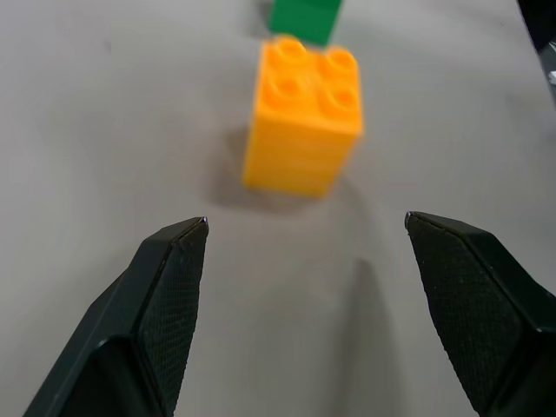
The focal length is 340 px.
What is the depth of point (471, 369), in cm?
6.8
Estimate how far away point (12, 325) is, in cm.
8.6
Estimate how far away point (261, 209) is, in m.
0.117
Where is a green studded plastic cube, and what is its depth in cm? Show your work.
Location: (303, 17)
Endpoints: (268, 23), (335, 23)
Size in the image = 335 − 268 = 67 px
Physical size ≈ 3.2 cm
Depth = focal length × physical size ÷ size in the image = 340 × 3.2 ÷ 67 = 16.2 cm
